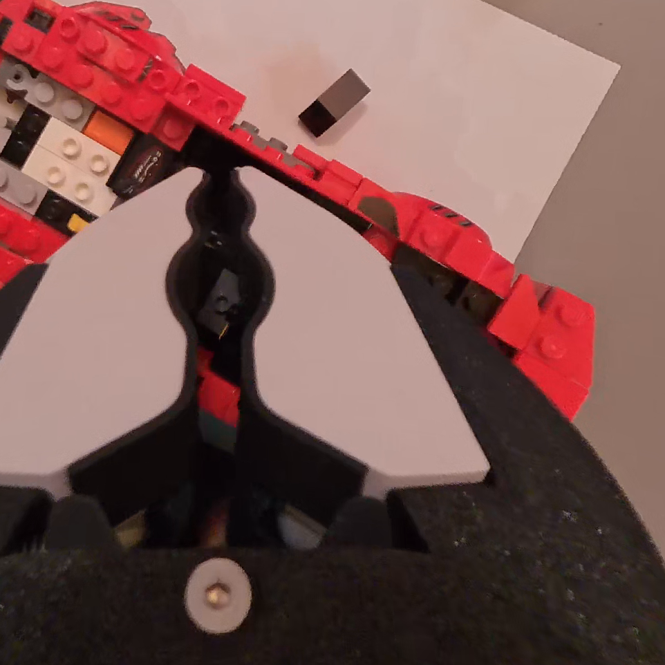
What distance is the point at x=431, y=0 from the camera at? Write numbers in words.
fourteen centimetres
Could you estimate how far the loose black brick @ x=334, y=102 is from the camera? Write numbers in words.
fourteen centimetres
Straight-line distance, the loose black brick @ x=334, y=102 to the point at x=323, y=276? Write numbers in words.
seven centimetres
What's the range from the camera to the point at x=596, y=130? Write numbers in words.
sixteen centimetres
